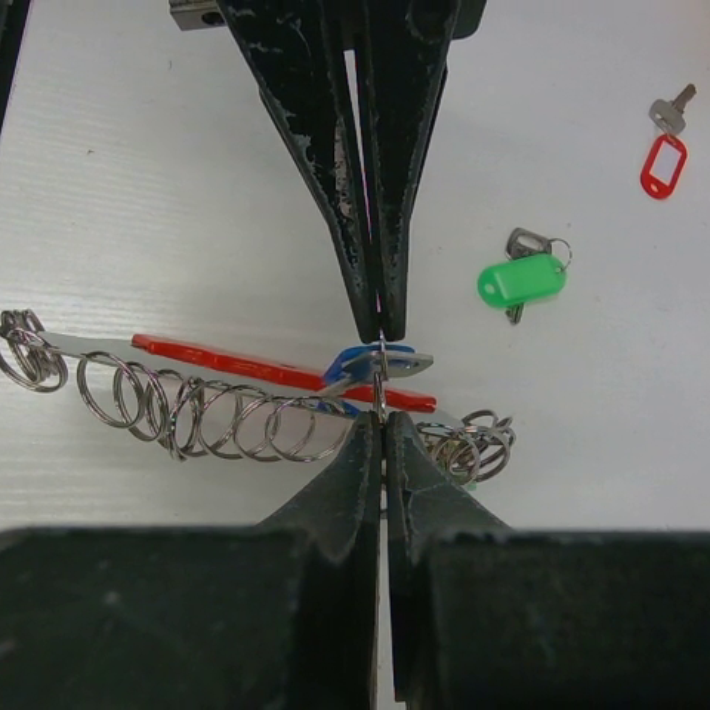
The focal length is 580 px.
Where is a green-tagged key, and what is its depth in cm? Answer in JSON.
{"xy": [536, 277], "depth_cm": 28.2}
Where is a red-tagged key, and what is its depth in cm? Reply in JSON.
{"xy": [667, 156], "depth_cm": 34.7}
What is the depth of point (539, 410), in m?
0.27
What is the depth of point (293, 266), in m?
0.25
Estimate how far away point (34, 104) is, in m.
0.24
